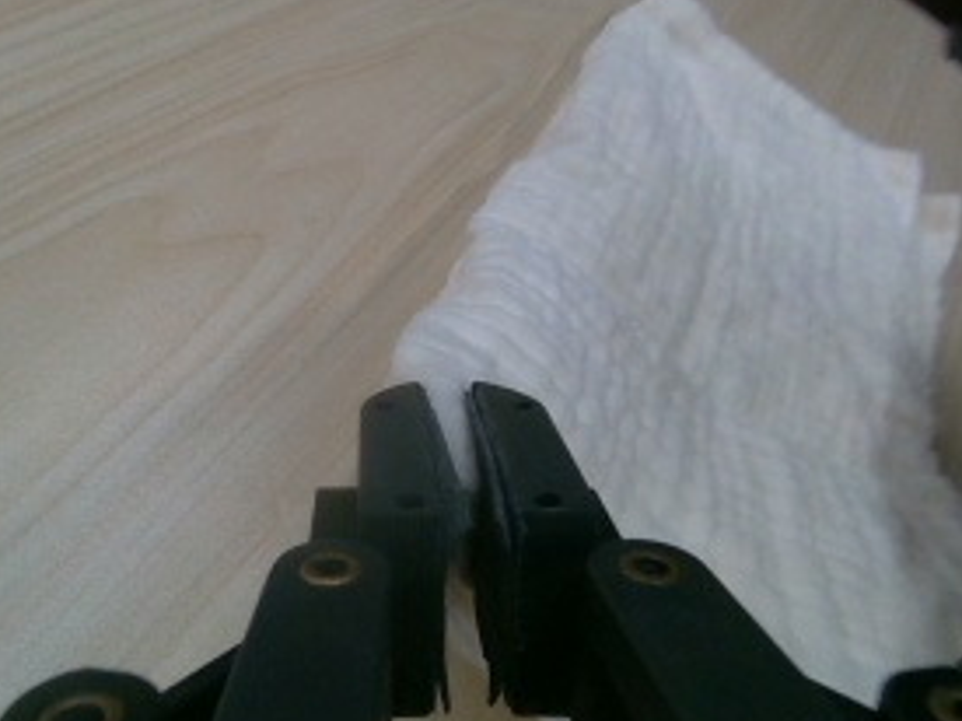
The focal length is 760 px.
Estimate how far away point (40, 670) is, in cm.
11.9
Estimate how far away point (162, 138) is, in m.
0.181
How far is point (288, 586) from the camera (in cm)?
6.8
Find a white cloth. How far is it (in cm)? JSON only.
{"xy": [690, 292], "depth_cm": 21.8}
